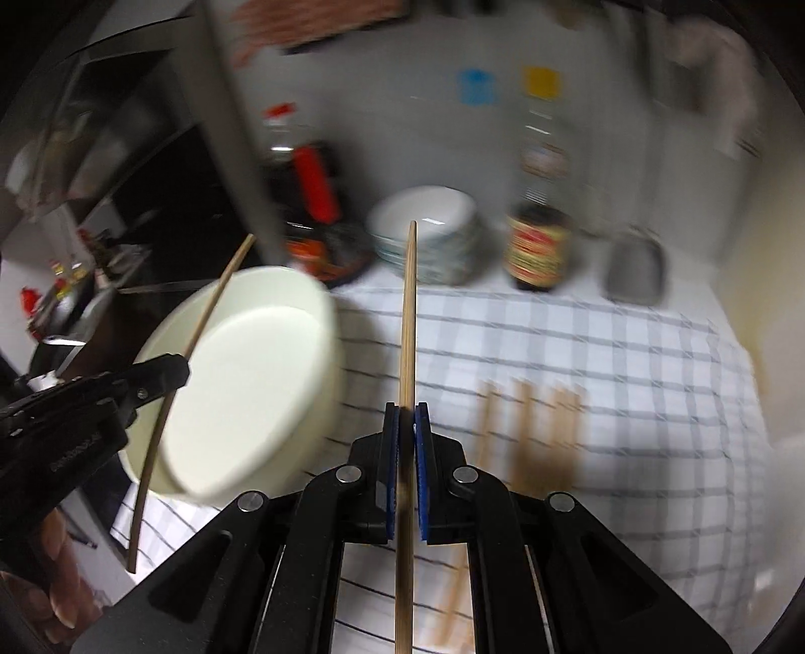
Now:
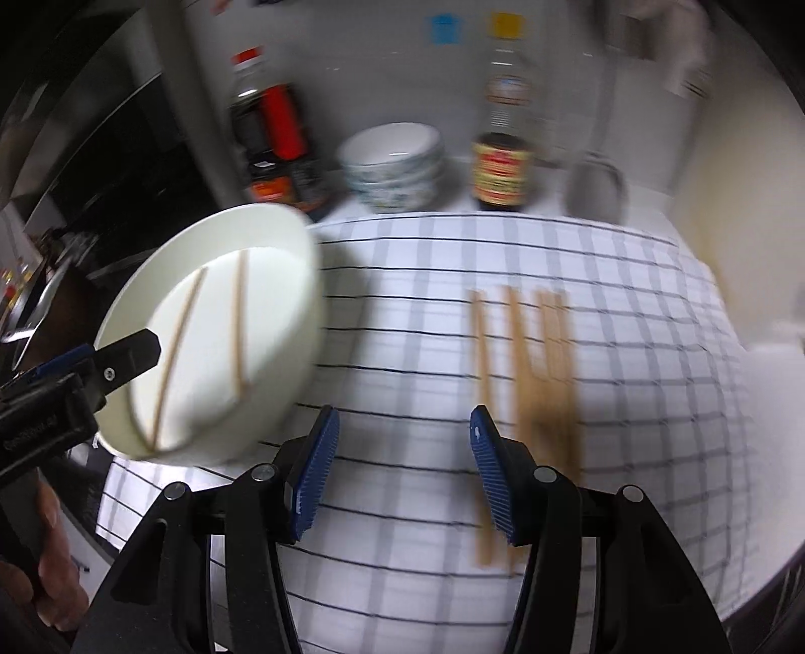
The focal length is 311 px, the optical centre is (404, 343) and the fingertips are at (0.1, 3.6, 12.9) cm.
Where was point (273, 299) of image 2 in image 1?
[293, 361]
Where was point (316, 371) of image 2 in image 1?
[326, 444]
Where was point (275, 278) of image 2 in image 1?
[297, 341]
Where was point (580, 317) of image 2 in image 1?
[596, 419]
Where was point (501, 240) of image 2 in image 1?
[528, 326]
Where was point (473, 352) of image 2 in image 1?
[476, 450]
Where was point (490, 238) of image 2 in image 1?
[516, 323]
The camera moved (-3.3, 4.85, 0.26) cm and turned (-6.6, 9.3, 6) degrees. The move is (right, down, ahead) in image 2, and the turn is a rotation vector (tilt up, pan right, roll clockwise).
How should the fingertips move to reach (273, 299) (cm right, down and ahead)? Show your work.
In image 1: (293, 361)
Lens distortion: too large to triangulate
Depth by eye ≈ 28.6 cm
Right of the camera ≈ -12.9 cm
Down from the camera ≈ -4.3 cm
Offset = (right, down, depth) − fingertips = (-12.9, -4.3, 28.6) − (0.1, 3.6, 12.9) = (-13.0, -7.9, 15.7) cm
Between the fingers? no
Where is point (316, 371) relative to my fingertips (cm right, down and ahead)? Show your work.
In image 1: (326, 444)
Lens distortion: too large to triangulate
Depth by eye ≈ 26.5 cm
Right of the camera ≈ -7.7 cm
Down from the camera ≈ 2.5 cm
Offset = (right, down, depth) − fingertips = (-7.7, 2.5, 26.5) − (0.1, 3.6, 12.9) = (-7.8, -1.1, 13.6) cm
Between the fingers? no
